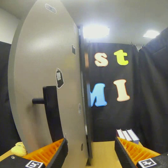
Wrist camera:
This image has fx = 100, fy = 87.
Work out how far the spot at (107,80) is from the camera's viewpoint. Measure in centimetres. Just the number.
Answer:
125.7
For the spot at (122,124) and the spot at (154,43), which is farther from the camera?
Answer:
spot at (122,124)
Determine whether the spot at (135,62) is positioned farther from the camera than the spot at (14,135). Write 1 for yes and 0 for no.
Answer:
1
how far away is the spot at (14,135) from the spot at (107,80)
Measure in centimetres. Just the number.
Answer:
141.1
